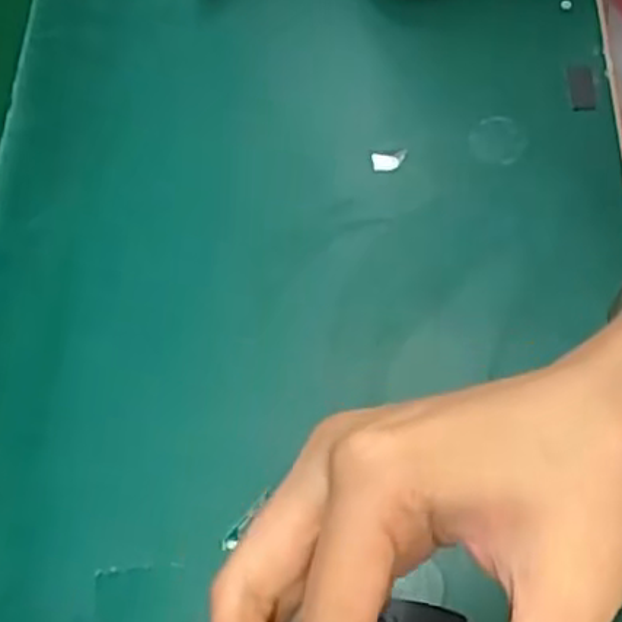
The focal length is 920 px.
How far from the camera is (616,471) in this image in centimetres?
21.3

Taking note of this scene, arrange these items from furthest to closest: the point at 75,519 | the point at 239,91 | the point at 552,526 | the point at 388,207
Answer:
the point at 239,91 → the point at 388,207 → the point at 75,519 → the point at 552,526

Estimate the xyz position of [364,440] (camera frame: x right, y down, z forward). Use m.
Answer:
(0.012, 0.029, 0.206)

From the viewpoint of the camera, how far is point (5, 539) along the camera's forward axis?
1.366 feet

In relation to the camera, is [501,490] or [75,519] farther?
[75,519]

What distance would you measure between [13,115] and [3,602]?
283 mm

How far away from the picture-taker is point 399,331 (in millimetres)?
455

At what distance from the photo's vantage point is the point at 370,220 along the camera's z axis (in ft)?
1.604

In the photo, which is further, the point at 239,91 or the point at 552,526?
the point at 239,91

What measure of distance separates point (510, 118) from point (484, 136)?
0.72 inches

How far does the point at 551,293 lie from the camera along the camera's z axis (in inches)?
18.35

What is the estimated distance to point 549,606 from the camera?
198mm

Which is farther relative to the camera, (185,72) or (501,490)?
(185,72)

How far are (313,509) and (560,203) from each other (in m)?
0.316

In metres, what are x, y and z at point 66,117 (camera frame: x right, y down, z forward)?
(-0.146, -0.115, 0.546)

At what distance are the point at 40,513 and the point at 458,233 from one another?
0.248 meters

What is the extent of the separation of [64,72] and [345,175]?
19.4 centimetres

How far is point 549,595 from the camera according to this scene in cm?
19.9

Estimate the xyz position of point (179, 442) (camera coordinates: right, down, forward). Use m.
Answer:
(-0.063, 0.063, 0.440)

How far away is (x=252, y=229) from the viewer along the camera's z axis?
19.63 inches

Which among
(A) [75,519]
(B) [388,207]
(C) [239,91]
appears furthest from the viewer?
(C) [239,91]

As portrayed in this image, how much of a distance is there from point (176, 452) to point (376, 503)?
250 mm

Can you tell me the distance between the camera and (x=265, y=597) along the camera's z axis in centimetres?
21.8
